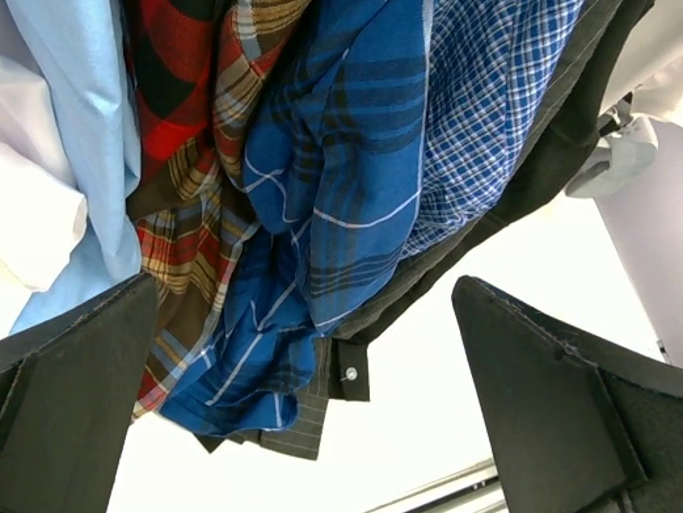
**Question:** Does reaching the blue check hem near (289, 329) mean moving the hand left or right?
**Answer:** left

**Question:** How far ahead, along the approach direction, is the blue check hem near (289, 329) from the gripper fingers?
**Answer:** 5.0 inches

